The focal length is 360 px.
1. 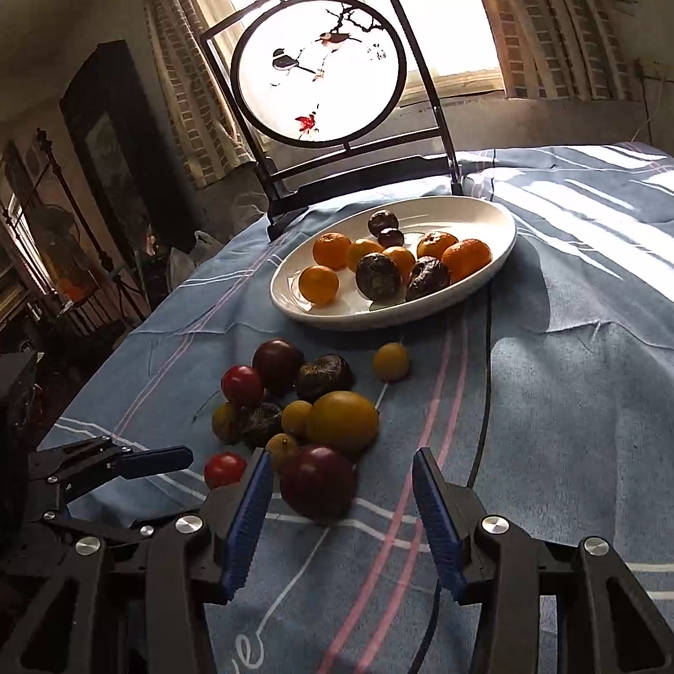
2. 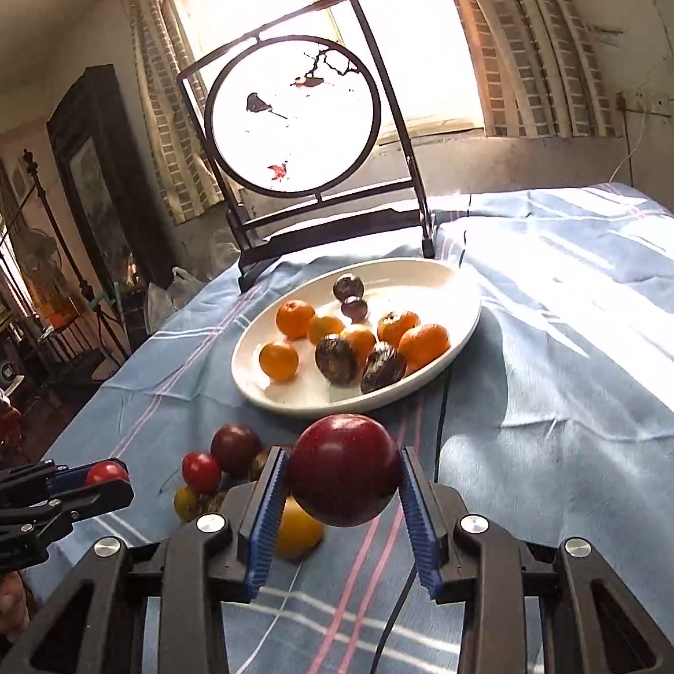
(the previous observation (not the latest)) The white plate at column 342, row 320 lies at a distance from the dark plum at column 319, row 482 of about 13 centimetres.
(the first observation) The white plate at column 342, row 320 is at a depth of 26 centimetres.
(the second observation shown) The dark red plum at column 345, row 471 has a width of 4 centimetres.
